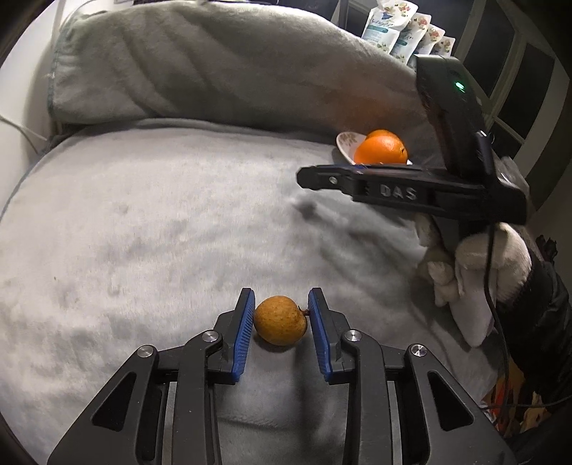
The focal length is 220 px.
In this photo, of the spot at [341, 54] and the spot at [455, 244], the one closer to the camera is the spot at [455, 244].
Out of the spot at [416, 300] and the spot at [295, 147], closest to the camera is the spot at [416, 300].
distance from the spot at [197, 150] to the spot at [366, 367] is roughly 0.256 meters
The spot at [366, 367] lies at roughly 0.060 meters from the camera.
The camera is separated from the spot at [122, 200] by 0.157 meters.
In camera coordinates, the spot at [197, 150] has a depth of 0.229 meters.
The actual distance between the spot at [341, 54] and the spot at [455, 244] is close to 0.269 meters.
